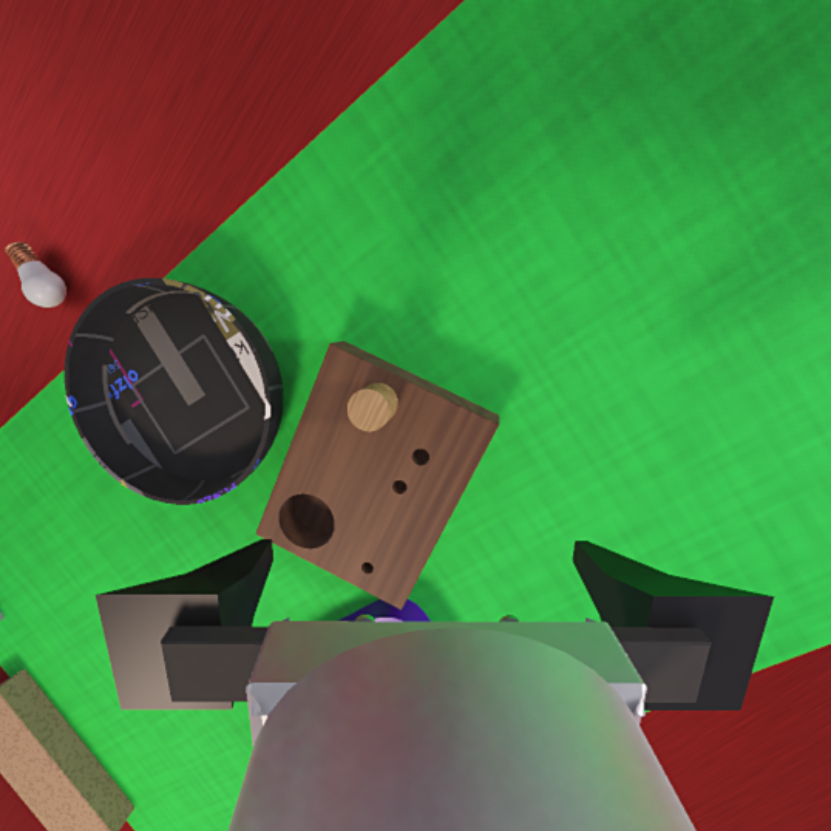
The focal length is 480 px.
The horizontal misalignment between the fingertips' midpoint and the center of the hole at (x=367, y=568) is 2 inches.
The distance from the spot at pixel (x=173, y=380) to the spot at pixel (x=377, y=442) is 5 inches.
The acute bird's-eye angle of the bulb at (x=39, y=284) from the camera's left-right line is 59°.
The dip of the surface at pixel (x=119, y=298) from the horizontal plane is 83°.
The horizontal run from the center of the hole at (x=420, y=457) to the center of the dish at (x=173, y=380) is 5 inches.
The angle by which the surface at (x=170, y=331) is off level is 0°.
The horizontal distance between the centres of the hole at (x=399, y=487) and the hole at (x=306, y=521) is 2 inches.
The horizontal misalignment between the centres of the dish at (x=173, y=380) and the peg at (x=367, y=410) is 4 inches.
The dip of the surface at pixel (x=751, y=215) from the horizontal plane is 0°.
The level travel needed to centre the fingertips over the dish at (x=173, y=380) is 6 inches.
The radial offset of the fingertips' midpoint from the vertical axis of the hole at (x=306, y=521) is 3 inches.
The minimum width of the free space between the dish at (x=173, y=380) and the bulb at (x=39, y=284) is 1 inch.
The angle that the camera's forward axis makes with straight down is 15°.
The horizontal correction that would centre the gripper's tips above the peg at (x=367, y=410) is 2 inches.
